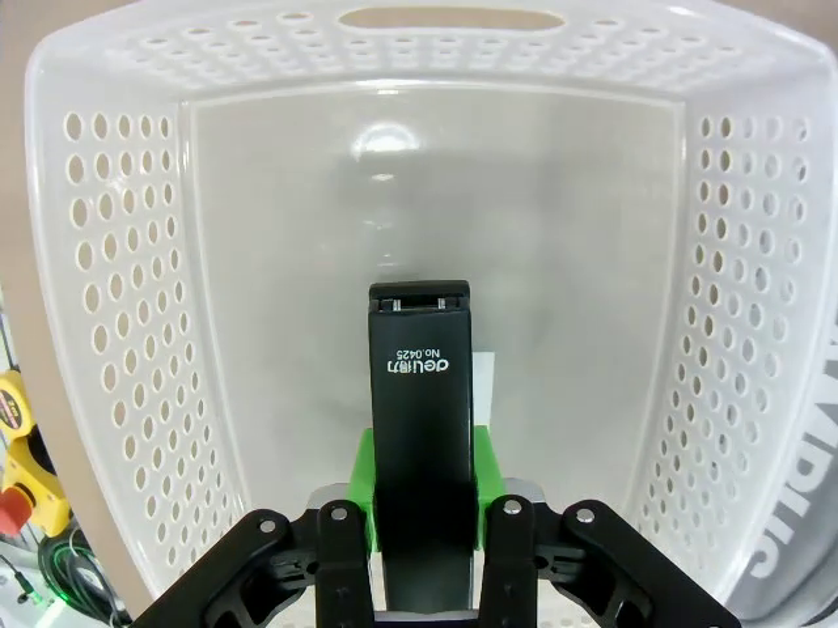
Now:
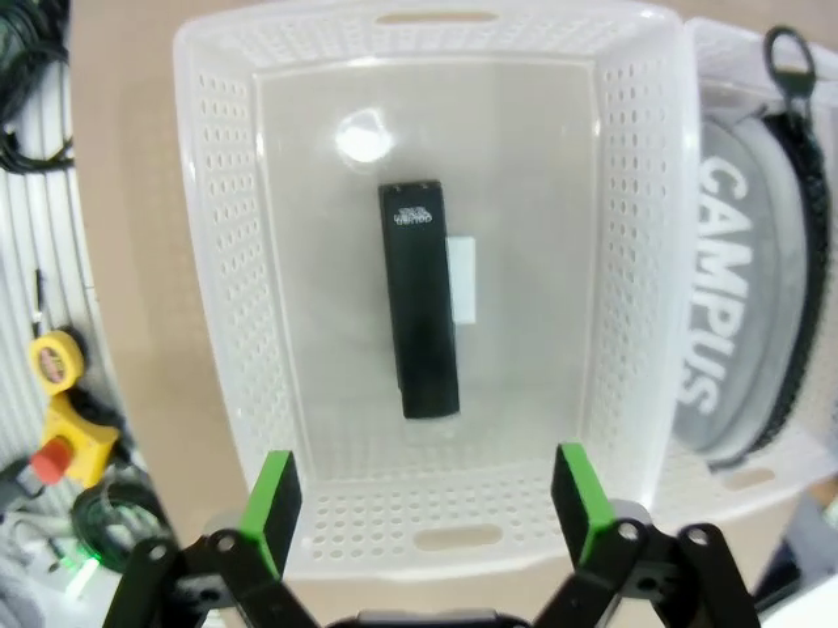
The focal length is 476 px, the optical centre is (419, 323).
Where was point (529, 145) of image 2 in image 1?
[583, 223]
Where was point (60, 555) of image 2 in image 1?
[28, 589]
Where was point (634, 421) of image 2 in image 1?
hidden
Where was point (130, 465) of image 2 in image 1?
hidden
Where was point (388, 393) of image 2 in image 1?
hidden
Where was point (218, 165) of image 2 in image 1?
[106, 253]
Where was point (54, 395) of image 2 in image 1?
[13, 441]
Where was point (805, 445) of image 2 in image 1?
out of view
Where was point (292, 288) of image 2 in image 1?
[240, 398]
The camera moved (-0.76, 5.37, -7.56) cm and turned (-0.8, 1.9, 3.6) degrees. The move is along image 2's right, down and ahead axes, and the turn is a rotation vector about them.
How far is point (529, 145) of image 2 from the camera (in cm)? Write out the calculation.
Match in image 1: (583, 223)
Lens distortion: too large to triangulate
Depth ≈ 24.2 cm
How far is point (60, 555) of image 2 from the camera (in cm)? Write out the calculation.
Match in image 1: (28, 589)
Lens distortion: too large to triangulate
Depth ≈ 43.1 cm
